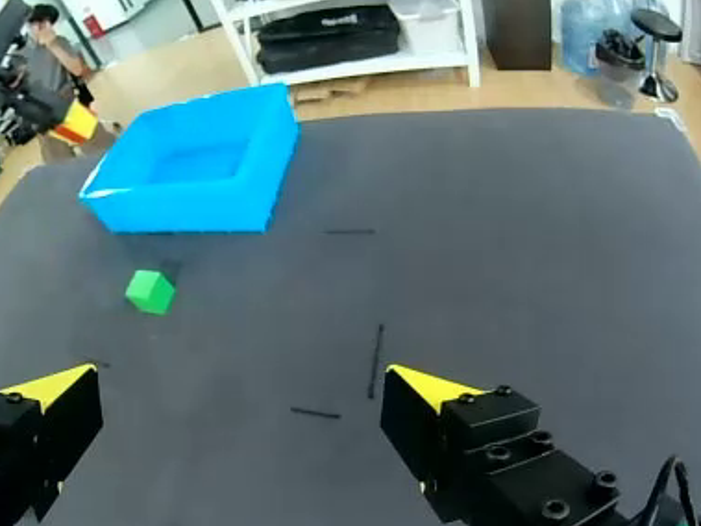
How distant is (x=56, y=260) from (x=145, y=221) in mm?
174

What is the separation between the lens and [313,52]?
1.681 meters

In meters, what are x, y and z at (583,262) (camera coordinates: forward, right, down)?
(0.286, 0.198, 0.003)

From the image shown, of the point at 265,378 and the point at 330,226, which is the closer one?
the point at 265,378

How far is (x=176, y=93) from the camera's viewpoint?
2.276m

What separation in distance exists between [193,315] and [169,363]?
0.050 metres

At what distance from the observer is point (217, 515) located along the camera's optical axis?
0.221m

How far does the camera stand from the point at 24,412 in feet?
0.186

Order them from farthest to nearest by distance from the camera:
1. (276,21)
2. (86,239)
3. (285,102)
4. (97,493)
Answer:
(276,21) > (86,239) > (285,102) > (97,493)

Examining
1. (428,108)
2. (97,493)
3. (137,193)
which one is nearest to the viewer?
(97,493)

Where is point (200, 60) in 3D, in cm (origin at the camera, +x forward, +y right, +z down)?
(255.6, -108.4, -156.6)

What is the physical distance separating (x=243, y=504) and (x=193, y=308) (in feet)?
0.604

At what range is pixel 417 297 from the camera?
0.303 m

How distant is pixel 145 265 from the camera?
381 mm

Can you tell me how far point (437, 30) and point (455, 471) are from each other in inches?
71.54

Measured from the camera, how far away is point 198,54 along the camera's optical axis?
2656 millimetres

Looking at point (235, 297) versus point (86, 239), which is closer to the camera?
point (235, 297)

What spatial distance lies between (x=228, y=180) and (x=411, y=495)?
11.19 inches

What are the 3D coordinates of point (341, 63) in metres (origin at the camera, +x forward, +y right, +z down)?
(1.723, -0.006, -0.950)

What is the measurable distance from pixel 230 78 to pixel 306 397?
2.410m

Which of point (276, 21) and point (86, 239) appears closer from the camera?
point (86, 239)

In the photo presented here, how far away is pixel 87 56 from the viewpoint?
3066 mm

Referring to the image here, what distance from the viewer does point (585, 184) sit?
12.97 inches
